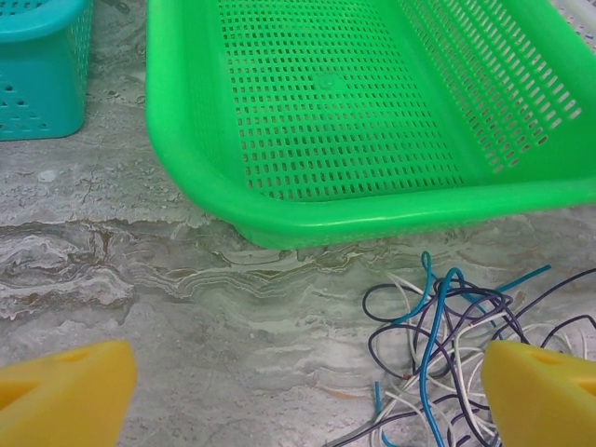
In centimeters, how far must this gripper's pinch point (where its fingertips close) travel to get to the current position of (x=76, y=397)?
5.1

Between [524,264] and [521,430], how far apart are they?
21.6 cm

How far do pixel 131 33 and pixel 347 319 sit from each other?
0.995 ft

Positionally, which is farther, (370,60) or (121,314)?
(370,60)

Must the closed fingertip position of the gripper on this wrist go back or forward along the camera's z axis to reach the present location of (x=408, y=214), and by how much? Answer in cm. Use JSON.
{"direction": "forward", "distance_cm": 5.5}

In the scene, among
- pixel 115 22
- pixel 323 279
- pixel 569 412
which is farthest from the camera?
pixel 115 22

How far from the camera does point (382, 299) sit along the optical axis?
232mm

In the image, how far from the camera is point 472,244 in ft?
0.865

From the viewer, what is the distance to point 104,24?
0.319 meters

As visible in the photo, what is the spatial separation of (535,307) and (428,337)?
9.2 cm

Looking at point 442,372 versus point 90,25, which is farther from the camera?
point 90,25

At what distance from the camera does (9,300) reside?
198 millimetres

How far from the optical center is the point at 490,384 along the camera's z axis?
90 mm

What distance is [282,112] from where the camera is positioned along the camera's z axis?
29.2cm

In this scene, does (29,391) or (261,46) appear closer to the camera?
(29,391)

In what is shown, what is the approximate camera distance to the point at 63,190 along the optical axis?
0.773ft

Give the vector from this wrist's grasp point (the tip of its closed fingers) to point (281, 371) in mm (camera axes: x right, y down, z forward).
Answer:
(-13, 46, 109)

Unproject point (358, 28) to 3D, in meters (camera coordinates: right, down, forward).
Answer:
(0.057, -0.197, 0.365)

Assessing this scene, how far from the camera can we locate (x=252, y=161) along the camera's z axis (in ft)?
0.866

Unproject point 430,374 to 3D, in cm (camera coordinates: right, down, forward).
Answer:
(7.5, 8.8, 21.3)

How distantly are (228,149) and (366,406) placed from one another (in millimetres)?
190

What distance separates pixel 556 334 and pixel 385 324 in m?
0.118

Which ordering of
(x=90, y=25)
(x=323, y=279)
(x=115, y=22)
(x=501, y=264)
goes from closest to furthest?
(x=323, y=279), (x=501, y=264), (x=90, y=25), (x=115, y=22)

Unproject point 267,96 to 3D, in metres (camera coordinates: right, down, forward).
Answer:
(-0.029, -0.105, 0.299)

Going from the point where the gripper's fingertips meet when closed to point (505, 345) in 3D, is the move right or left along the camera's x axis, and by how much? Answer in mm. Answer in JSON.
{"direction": "right", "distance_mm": 46}

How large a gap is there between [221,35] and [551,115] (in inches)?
10.75

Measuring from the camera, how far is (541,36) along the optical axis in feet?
0.800
